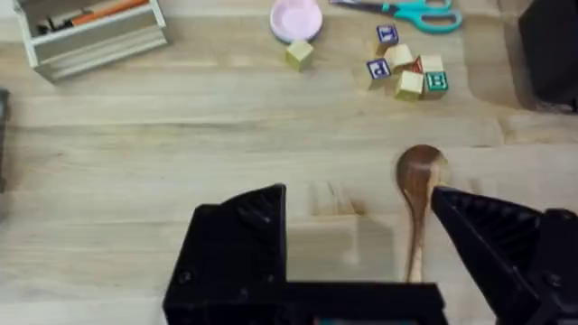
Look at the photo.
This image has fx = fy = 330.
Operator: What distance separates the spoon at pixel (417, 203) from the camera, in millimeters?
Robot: About 438 mm
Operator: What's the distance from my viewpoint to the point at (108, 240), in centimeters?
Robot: About 42.0 cm
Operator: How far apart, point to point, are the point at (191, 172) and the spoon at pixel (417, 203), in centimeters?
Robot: About 30.8 cm
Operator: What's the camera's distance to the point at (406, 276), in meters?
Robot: About 0.419 m
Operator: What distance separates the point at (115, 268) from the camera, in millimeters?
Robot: About 411 mm
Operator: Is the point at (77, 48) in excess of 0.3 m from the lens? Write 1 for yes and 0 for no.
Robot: 1
